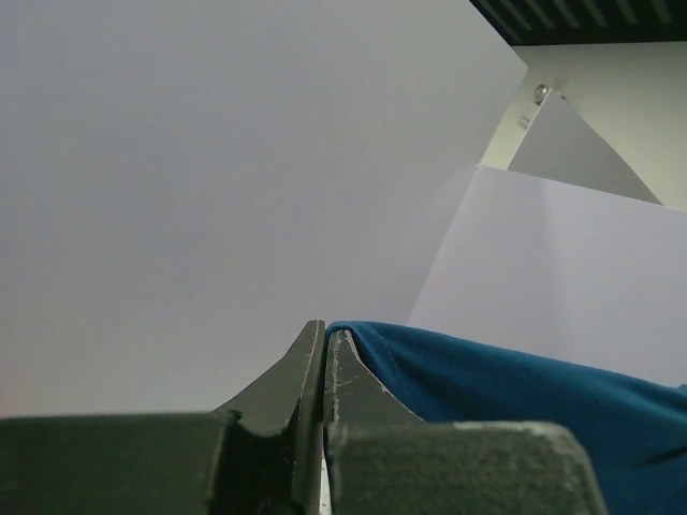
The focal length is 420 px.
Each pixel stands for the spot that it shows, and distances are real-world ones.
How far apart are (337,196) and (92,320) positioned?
48.7cm

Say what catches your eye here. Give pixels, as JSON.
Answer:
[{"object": "cloth", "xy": [505, 370]}]

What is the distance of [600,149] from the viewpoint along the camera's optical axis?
1.130 metres

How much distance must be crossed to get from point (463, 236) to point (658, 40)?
148.2 centimetres

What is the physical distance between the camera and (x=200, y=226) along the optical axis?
71.8cm

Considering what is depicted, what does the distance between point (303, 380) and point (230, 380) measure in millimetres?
864

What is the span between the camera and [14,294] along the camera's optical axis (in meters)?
0.618

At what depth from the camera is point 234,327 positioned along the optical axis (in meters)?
0.840

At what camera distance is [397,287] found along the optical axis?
1.053 meters

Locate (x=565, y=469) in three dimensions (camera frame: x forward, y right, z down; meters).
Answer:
(0.031, 0.016, 0.016)

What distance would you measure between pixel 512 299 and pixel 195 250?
670mm

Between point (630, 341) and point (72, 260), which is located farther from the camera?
point (630, 341)

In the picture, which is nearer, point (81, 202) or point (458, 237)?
point (81, 202)

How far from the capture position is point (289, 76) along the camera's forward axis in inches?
27.19

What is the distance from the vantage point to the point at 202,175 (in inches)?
26.95

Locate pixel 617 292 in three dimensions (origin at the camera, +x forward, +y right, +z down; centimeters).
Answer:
(75.9, 49.0, 5.8)

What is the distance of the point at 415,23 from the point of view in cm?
76.9

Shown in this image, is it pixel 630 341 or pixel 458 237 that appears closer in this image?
pixel 630 341
